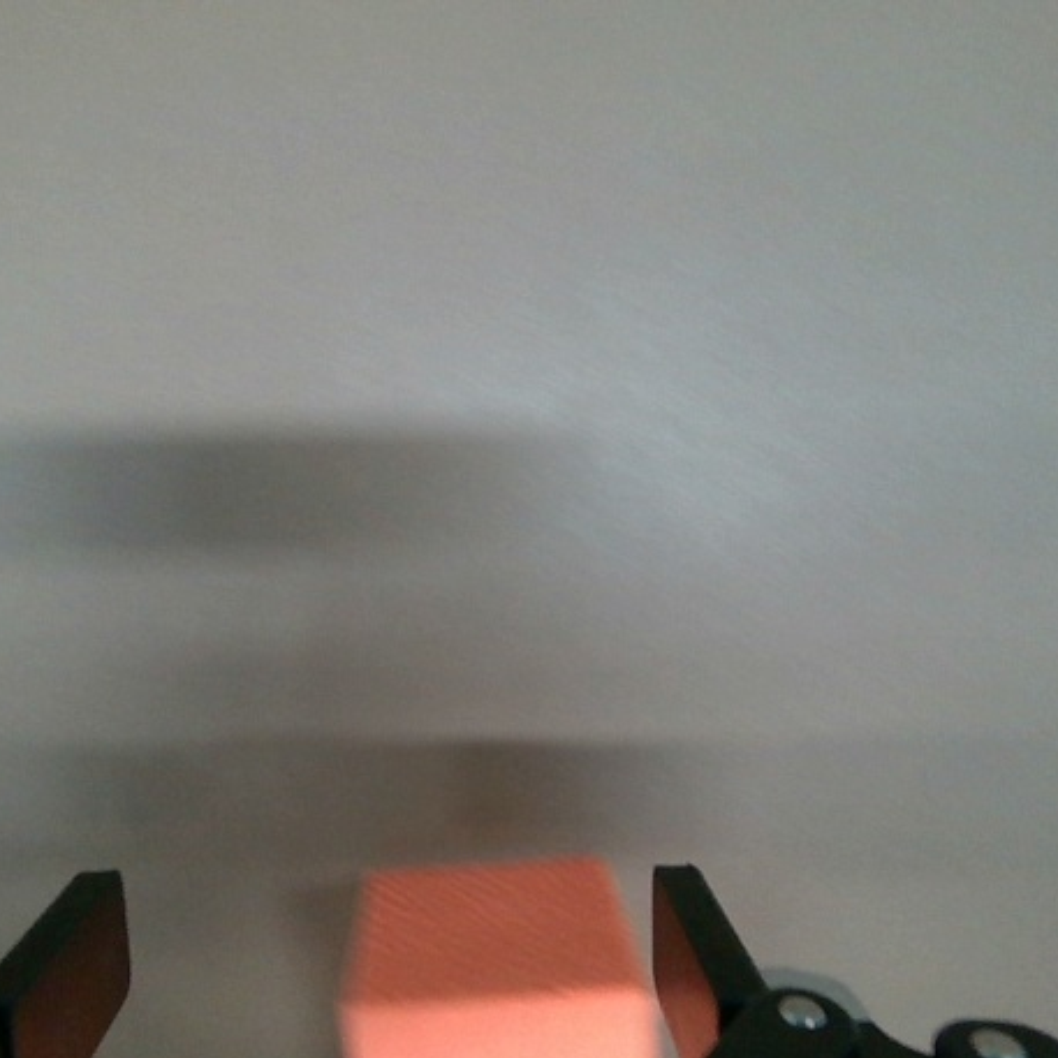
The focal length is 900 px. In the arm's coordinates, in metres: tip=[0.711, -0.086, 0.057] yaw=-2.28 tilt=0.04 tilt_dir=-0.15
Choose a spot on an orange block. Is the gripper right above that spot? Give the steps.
Orange block: pixel (494, 994)
Spot straight below the gripper: (410, 773)
Gap right in the picture ~ 0.019 m
Gap up in the picture ~ -0.028 m
Picture right, in the arm's axes = (cos(yaw), sin(yaw)) = (cos(-2.28), sin(-2.28)) = (-0.651, -0.759)
Picture up, in the arm's axes = (-sin(yaw), cos(yaw)) = (0.759, -0.651)
Move = gap right * picture right + gap up * picture up = 0.019 * (-0.651, -0.759) + (-0.028) * (0.759, -0.651) = (-0.034, 0.004) m
New position = tip + move = (0.711, -0.086) + (-0.034, 0.004) = (0.677, -0.082) m
Distance to move = sqrt((-0.034)**2 + 0.004**2) = 0.034 m
Lined up (within 0.02 m)? 0.034 >= 0.02, so no
